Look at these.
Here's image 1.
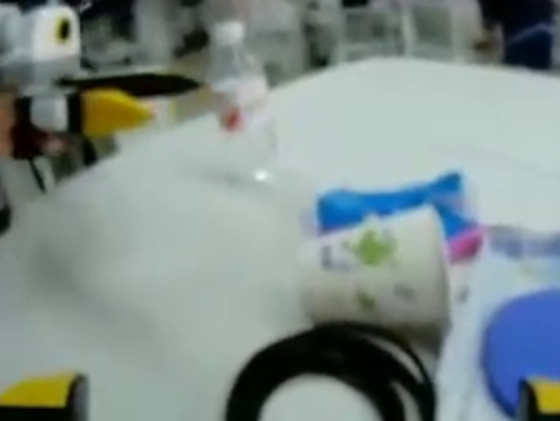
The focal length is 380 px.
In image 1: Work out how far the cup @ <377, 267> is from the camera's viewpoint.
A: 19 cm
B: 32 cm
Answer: A
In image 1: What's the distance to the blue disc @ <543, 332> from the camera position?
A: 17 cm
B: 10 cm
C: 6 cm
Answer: A
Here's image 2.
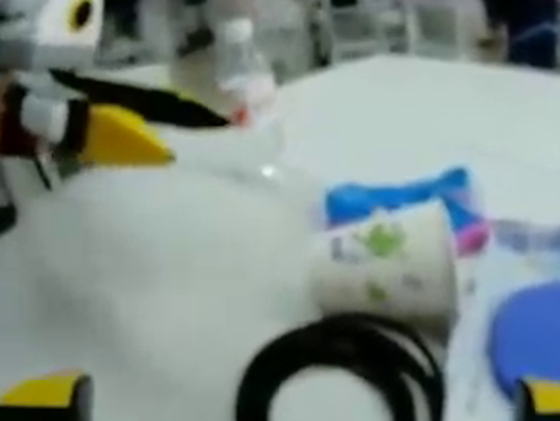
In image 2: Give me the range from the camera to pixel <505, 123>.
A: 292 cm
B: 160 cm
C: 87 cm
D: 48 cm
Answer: D
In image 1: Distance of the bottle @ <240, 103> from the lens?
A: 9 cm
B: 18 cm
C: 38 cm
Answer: C
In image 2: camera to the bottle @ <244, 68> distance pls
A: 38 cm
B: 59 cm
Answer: A
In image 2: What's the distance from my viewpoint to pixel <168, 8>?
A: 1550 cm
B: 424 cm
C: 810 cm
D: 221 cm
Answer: B
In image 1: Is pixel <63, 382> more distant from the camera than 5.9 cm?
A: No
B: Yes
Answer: B
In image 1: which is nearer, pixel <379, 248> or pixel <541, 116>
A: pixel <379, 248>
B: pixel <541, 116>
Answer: A
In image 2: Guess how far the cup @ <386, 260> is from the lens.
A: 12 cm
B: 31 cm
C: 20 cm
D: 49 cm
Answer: C
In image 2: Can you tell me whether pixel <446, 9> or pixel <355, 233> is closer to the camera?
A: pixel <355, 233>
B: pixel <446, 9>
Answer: A
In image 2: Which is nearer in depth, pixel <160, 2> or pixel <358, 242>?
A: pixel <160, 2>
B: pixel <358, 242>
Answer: B
